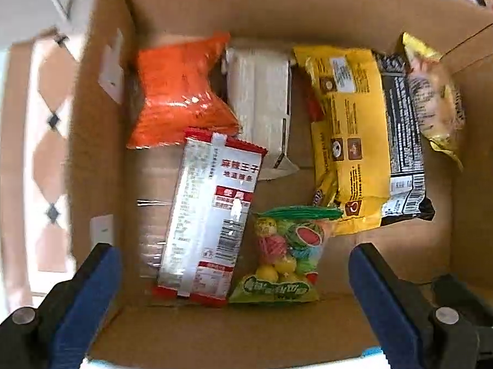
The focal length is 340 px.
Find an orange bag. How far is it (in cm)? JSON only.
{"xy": [174, 72], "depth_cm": 22.9}
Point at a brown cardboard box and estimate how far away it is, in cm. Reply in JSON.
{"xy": [271, 1], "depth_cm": 23.1}
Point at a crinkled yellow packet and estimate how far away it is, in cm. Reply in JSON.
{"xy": [432, 87], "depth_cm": 25.5}
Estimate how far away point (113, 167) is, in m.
0.225
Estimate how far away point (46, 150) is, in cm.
25.9
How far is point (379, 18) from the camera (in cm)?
24.1
